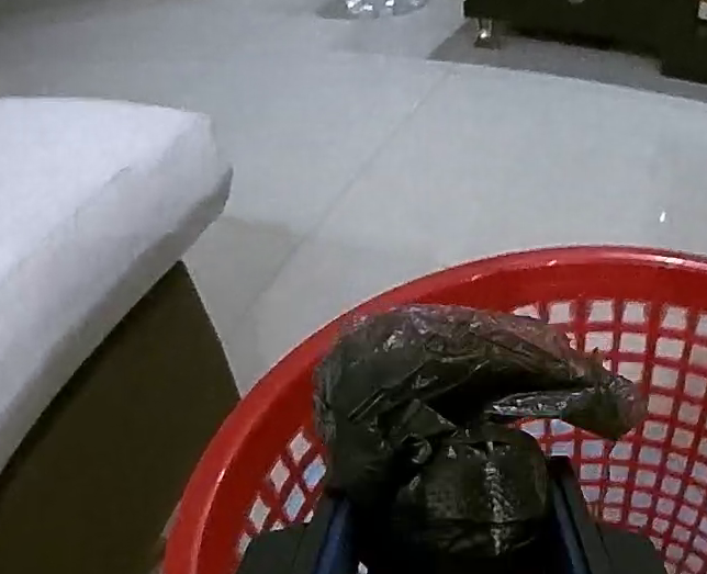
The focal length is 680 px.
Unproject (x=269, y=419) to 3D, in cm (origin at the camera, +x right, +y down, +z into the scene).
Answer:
(-2.4, 3.7, 18.6)

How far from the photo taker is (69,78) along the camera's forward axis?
5.887 ft

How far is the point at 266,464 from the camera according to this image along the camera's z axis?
0.600ft

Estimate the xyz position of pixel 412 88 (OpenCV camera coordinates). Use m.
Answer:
(0.113, -0.407, 1.349)

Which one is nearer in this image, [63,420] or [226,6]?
[63,420]

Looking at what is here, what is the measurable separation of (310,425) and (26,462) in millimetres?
257

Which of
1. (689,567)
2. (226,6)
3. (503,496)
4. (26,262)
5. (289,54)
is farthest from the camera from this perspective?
(226,6)

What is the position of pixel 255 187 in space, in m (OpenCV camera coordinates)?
(-0.171, -0.172, 1.160)

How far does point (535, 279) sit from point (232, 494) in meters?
0.117

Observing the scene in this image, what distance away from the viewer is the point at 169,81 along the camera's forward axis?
5.249 feet

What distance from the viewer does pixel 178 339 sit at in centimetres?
48.3

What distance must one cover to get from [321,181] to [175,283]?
2.272ft

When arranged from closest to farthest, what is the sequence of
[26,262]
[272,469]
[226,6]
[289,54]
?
[272,469] → [26,262] → [289,54] → [226,6]

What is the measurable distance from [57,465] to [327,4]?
5.630 ft

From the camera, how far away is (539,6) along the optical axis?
1.315 m

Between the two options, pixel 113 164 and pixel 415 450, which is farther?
pixel 113 164

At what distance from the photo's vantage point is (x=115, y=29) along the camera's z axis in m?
2.041

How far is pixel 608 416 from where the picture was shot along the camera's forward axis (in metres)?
0.114

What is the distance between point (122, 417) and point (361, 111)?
98.2cm

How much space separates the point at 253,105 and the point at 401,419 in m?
1.377

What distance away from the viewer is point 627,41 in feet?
4.228

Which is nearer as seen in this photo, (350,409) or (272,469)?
(350,409)

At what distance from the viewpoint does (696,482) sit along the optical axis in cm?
22.2
